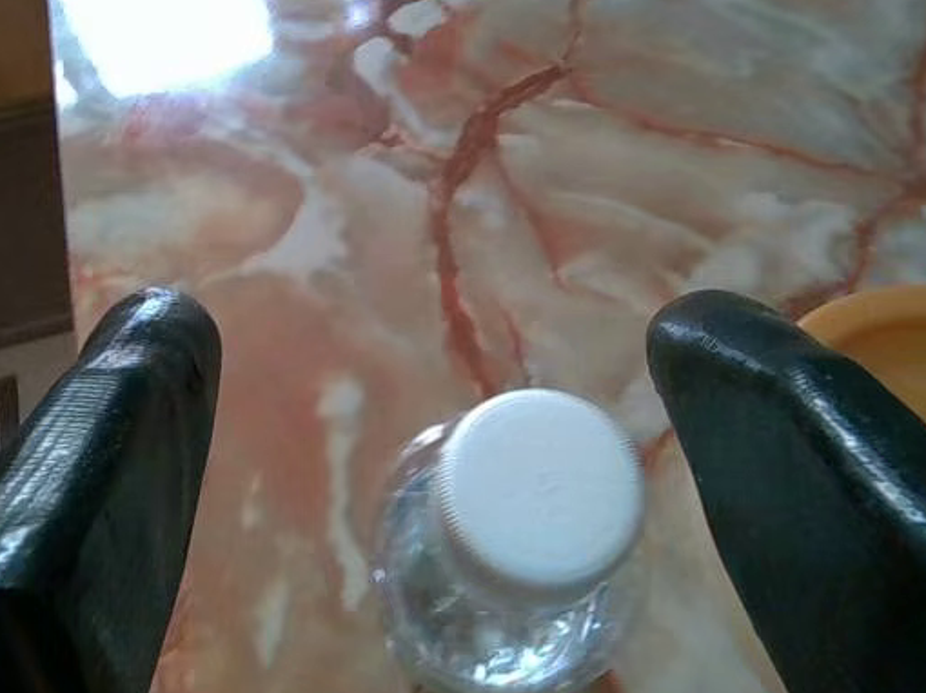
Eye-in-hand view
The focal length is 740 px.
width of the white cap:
2.7 cm.
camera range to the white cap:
10.0 cm.
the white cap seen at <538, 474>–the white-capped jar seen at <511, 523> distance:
0.8 cm.
